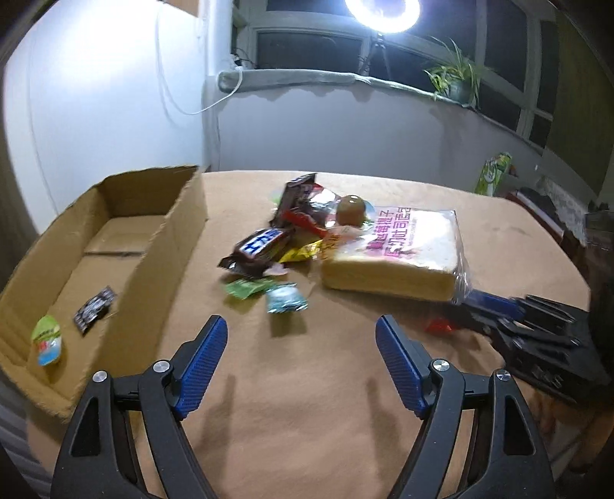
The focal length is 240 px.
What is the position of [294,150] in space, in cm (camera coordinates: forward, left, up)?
(73.4, 2.8, 35.3)

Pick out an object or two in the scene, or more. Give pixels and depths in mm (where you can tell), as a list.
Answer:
- green wrapper (246,288): 180 mm
- yellow packet (303,252): 215 mm
- pale blue-green candy (285,299): 160 mm
- open shallow cardboard box (174,245): 170 mm
- brown egg-shaped snack (349,209): 188 mm
- small green-lidded jelly cup (46,339)

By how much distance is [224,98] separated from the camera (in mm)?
593

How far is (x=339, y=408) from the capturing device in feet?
0.395

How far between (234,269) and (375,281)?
11.0 centimetres

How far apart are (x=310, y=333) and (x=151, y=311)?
113 mm

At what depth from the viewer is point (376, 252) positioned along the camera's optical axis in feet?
0.536

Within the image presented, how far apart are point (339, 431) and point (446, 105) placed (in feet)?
3.133

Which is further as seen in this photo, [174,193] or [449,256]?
[174,193]

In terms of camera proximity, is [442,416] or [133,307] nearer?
[442,416]

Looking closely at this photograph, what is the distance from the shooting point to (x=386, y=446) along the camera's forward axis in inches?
3.93

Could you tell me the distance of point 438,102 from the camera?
23.81 inches

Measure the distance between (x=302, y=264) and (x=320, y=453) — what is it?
6.09 inches

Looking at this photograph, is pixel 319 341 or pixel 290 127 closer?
pixel 319 341

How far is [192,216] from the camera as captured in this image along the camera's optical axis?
0.681 feet

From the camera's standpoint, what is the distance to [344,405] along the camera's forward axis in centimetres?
12.2

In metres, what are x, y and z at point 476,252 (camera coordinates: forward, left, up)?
(0.245, -0.223, 0.004)

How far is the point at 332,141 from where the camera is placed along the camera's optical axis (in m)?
0.717
